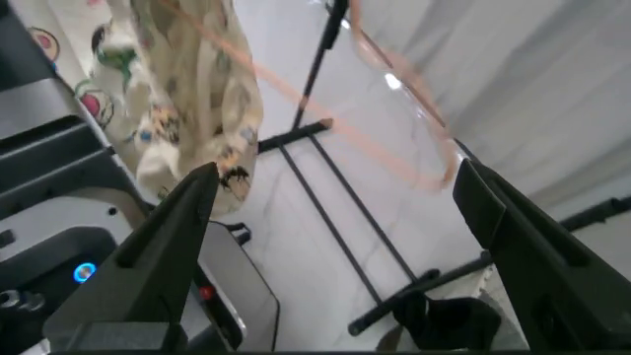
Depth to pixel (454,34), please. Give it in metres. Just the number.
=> 1.38
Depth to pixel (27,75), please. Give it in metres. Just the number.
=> 0.31
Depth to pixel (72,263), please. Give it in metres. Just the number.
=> 0.27
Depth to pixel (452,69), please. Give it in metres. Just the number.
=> 1.45
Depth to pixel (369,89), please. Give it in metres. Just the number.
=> 1.58
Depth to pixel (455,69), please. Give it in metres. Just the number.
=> 1.44
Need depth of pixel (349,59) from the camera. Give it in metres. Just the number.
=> 1.64
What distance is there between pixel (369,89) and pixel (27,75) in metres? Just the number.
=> 1.43
